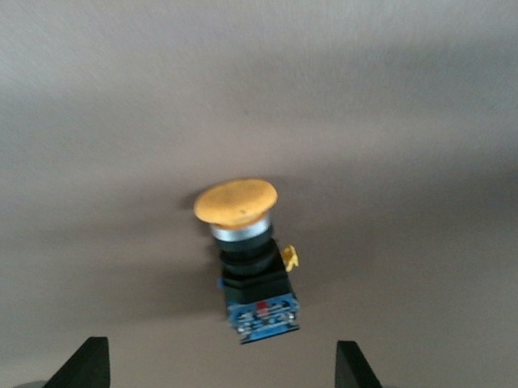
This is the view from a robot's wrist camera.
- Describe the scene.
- A push-button switch with a wide yellow-orange mushroom-shaped cap lies on a plain greyish surface. It has a silver collar, a black body, a small yellow tab on its side and a blue block at its base. Two dark gripper fingertips show at the bottom edge of the photo.
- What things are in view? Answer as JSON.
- ["push-button switch", "gripper fingers", "plain grey surface"]
- fingers -> the button at column 246, row 262: lateral, vertical, depth?
- right by 1.0 centimetres / up by 4.0 centimetres / forward by 1.8 centimetres
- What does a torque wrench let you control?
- How tightly a fastener is turned
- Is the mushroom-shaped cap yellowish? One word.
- Yes
